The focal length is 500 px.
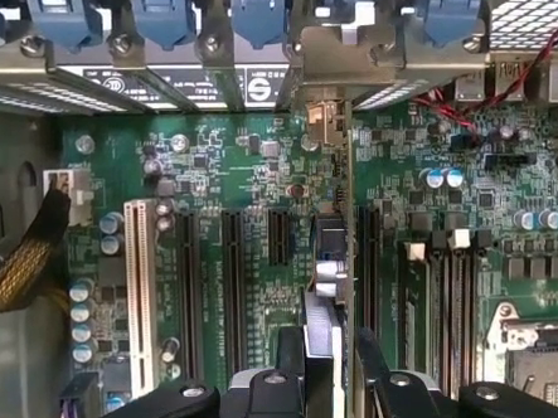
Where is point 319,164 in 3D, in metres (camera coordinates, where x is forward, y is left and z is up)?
(0.225, -0.018, 0.020)

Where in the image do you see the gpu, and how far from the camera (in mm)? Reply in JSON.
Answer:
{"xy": [331, 300], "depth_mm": 151}

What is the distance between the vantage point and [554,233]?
0.233 metres

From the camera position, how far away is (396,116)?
8.83 inches

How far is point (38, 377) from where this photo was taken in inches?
8.23

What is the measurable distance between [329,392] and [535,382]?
15.9cm

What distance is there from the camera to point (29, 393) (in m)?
0.202

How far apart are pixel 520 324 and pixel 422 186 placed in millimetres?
80

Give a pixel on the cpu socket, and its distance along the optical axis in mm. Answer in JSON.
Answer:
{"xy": [556, 356], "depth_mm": 237}

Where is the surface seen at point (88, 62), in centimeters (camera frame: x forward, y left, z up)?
(11.3, 4.4, 3.4)

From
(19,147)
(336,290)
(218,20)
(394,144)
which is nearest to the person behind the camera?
(218,20)

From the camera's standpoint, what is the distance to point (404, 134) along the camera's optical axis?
225 mm

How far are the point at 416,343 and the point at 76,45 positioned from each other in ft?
0.634

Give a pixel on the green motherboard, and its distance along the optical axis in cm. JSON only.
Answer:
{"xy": [480, 173], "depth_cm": 22.8}

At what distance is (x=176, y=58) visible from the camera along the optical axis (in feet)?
0.372

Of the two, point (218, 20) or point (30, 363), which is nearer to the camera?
point (218, 20)

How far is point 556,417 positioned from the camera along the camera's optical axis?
9.1cm

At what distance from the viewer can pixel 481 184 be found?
229 millimetres

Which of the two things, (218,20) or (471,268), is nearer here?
(218,20)

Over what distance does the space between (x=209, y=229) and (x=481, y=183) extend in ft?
0.419
